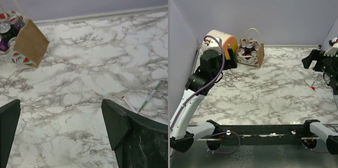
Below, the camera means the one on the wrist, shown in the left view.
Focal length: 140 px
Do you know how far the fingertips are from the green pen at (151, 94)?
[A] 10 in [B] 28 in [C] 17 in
[C]
